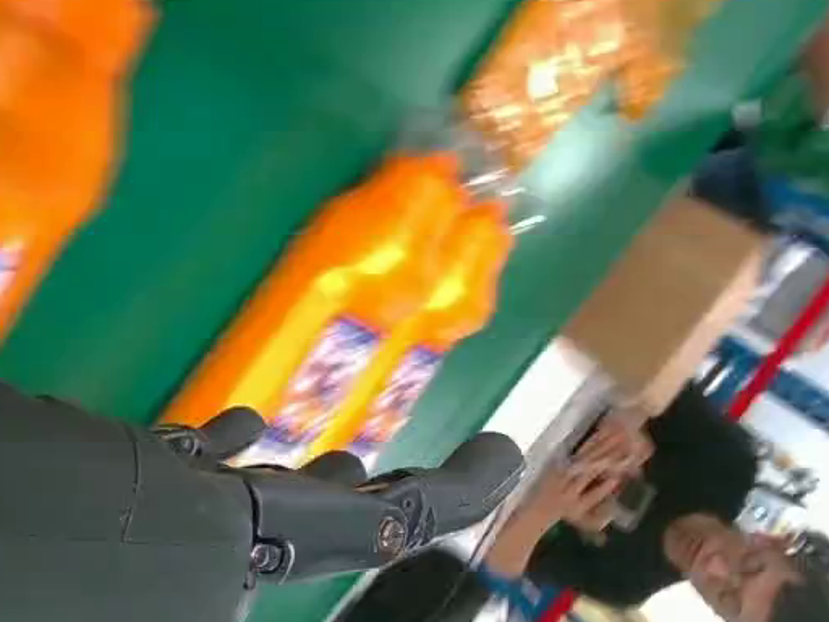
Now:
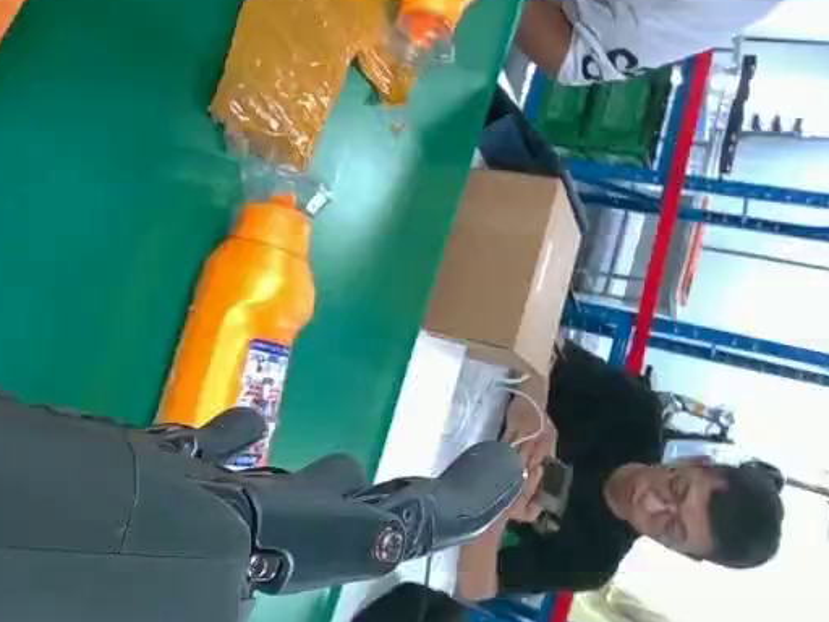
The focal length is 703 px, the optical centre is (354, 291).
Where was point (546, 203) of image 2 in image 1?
[740, 255]
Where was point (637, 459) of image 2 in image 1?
[715, 510]
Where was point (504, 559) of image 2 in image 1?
[541, 549]
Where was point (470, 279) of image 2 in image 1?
[626, 304]
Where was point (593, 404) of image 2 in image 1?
[687, 442]
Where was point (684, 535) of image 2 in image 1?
[736, 610]
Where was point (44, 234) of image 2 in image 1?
[266, 198]
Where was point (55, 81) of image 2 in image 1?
[328, 53]
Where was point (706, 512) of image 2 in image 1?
[770, 601]
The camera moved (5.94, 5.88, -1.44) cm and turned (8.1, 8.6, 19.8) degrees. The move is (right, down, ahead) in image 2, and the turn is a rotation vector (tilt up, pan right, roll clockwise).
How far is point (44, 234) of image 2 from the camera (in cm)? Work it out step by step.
Same point in image 1: (266, 198)
Lens distortion: small
Corrected for the turn = (266, 198) rotated by (-8.1, -8.6, -19.8) degrees = (149, 349)
Shift in y = 349 - 234 = 115 px
Pixels from centre = 349 - 291 = 58 px
Depth = (focal length * move down - pixels from centre * move ahead) / shift = (703 * 5.88 - 58 * (-1.44)) / 115 = (4133.64 - (-83.52)) / 115 = 4217.16 / 115 = 36.7 cm
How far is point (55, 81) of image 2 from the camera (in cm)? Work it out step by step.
Same point in image 1: (328, 53)
Lens distortion: small
Corrected for the turn = (328, 53) rotated by (-8.1, -8.6, -19.8) degrees = (164, 194)
Shift in y = 194 - 81 = 113 px
Pixels from centre = 194 - 291 = -97 px
Depth = (focal length * move down - pixels from centre * move ahead) / shift = (703 * 5.88 - (-97) * (-1.44)) / 113 = (4133.64 - 139.68) / 113 = 3993.96 / 113 = 35.3 cm
